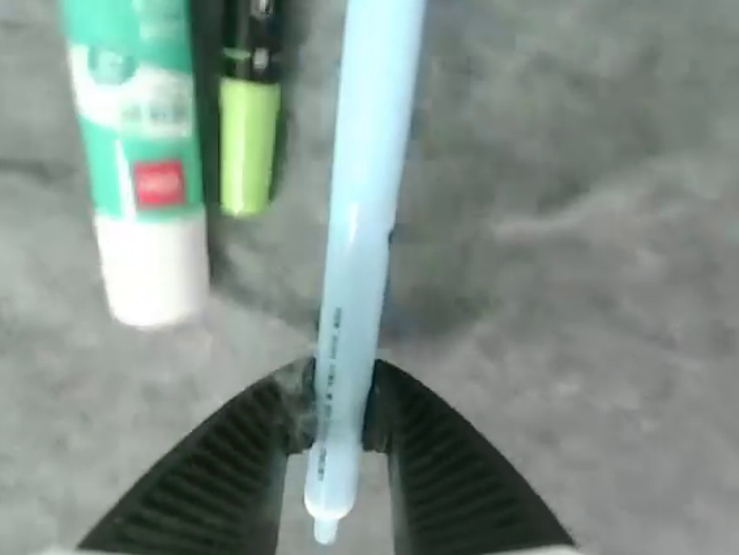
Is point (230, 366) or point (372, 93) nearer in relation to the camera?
point (372, 93)

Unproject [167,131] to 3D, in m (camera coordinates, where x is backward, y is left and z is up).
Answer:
(-0.105, 0.035, 0.026)

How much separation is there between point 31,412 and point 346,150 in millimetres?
114

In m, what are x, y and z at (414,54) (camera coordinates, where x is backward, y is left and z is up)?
(-0.095, -0.007, 0.036)

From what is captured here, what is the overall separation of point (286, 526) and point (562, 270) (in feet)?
0.34

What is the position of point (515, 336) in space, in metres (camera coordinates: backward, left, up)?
(-0.137, -0.034, -0.014)

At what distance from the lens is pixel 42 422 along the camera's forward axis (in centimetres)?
15.5

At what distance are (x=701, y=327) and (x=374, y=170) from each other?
88 millimetres

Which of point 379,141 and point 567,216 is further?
point 567,216

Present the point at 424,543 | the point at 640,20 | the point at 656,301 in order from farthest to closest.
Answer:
the point at 656,301, the point at 640,20, the point at 424,543

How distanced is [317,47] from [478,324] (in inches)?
2.71

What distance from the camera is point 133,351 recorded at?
0.473 feet

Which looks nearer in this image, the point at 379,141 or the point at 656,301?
the point at 379,141

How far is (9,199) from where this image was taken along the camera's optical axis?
12.7cm

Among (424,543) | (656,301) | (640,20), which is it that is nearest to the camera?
(424,543)

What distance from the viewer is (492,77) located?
11.1cm

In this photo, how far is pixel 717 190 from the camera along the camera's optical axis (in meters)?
0.12

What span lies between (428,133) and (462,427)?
0.06 meters

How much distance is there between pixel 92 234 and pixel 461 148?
0.268 ft

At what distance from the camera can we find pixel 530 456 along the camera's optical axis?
0.15 m

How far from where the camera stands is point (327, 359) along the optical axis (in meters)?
0.12

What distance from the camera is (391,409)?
0.12m

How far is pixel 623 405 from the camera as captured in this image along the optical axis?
0.475 feet
